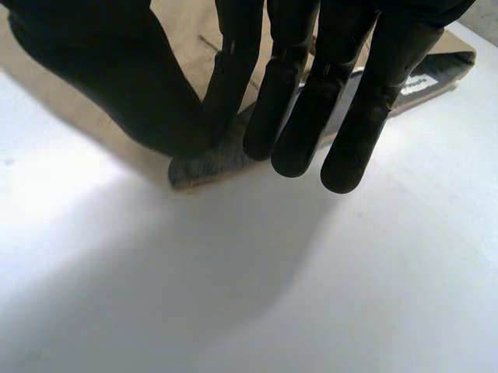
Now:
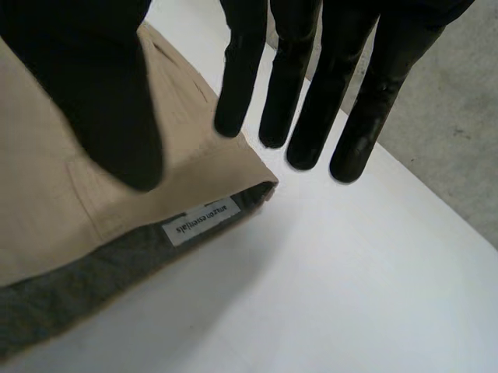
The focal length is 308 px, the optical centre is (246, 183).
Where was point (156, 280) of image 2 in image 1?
hidden
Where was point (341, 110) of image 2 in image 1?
[481, 37]
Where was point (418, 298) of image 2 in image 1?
out of view
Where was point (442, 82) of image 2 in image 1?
out of view
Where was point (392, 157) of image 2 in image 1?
out of view
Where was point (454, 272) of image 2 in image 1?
out of view
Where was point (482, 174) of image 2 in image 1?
out of view
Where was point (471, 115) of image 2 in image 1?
out of view
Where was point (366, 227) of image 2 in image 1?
out of view
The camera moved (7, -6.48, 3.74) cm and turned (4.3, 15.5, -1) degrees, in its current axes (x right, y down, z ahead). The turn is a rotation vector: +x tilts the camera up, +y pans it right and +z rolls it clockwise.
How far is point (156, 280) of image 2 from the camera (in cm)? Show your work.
In image 1: hidden, so can't triangulate
Estimated depth: about 18.5 cm
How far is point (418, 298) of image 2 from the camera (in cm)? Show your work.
In image 1: out of view, so can't triangulate
Estimated depth: about 31.9 cm
